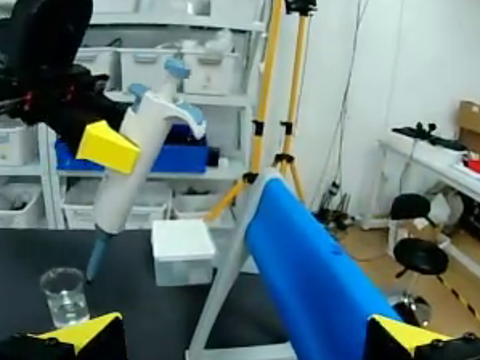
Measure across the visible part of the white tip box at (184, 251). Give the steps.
True size ~ 10.6 cm
Edges: (153, 254), (216, 250)
Apparent size = sqrt((216 - 153)**2 + (254 - 250)**2) = 63 px
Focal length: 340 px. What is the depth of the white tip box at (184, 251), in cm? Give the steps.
Distance = focal length * true size / apparent size = 340 * 10.6 / 63 = 57.2 cm
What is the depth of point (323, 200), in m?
2.717
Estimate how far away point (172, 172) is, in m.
1.782
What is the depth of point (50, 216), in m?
1.788
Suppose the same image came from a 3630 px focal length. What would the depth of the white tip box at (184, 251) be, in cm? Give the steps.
Distance = focal length * true size / apparent size = 3630 * 10.6 / 63 = 610.8 cm
